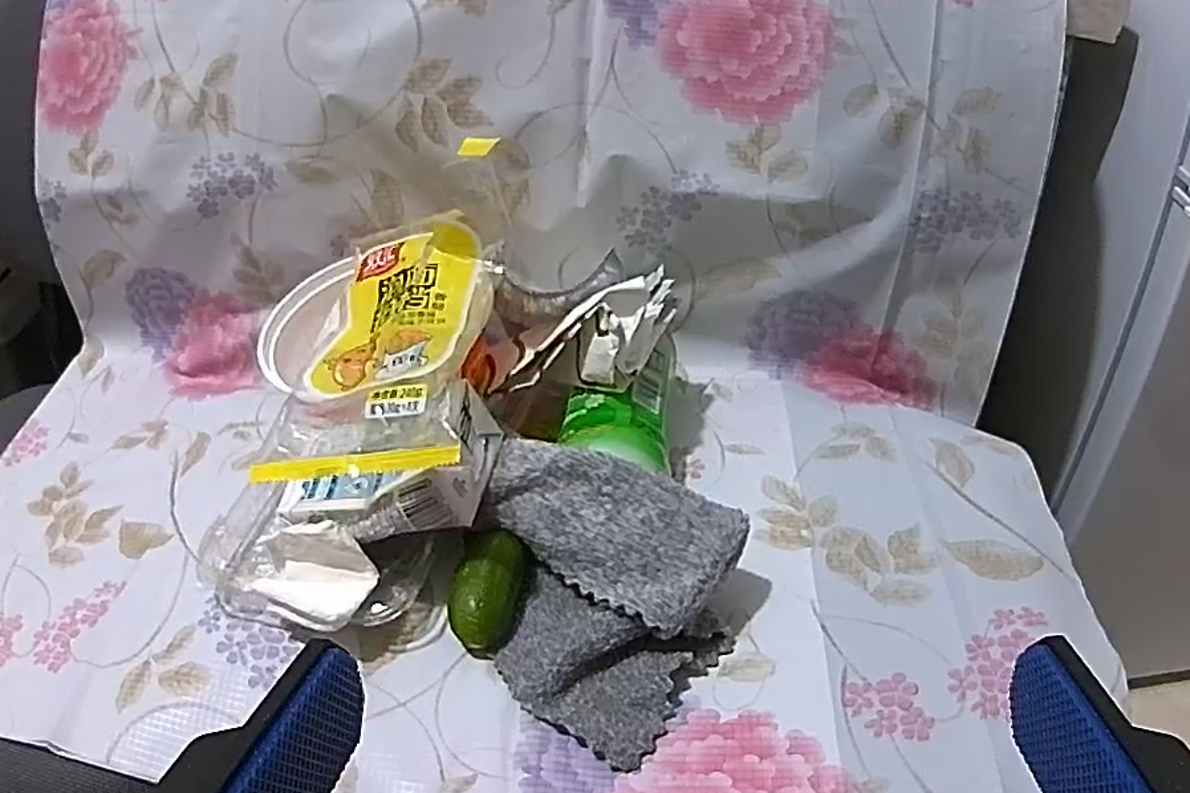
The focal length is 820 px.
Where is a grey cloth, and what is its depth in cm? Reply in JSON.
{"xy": [620, 580], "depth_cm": 37.3}
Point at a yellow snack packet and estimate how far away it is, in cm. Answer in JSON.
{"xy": [401, 321], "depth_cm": 39.4}
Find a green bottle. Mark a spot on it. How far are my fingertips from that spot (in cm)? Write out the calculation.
Where the fingertips would meet: at (688, 647), depth ≈ 12.9 cm
Green bottle: at (620, 414), depth ≈ 43.3 cm
Ahead = object depth − fingertip depth = 43.3 − 12.9 = 30.4 cm
Right of the fingertips ≈ -3.4 cm
Down from the fingertips ≈ -4.1 cm
Distance = √(ahead² + right² + down²) = √(30.4² + (-3.4)² + (-4.1)²) = 30.9 cm
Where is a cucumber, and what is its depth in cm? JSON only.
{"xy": [487, 590], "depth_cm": 37.1}
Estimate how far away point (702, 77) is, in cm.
47.9
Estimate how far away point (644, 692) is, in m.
0.351
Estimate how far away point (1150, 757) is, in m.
0.077
